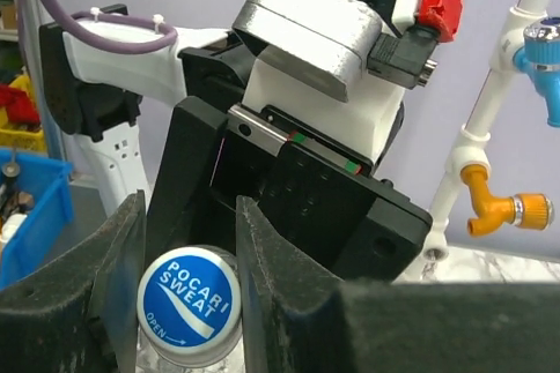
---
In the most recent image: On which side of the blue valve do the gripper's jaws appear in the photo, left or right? Left
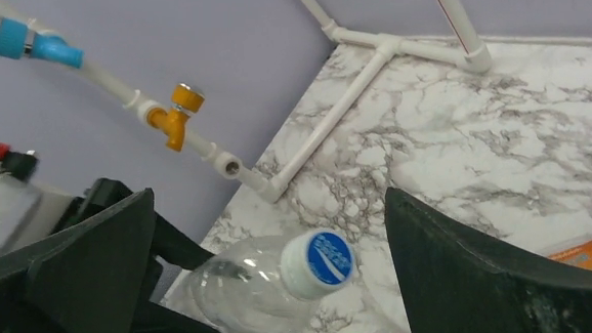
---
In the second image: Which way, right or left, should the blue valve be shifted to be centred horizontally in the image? Right
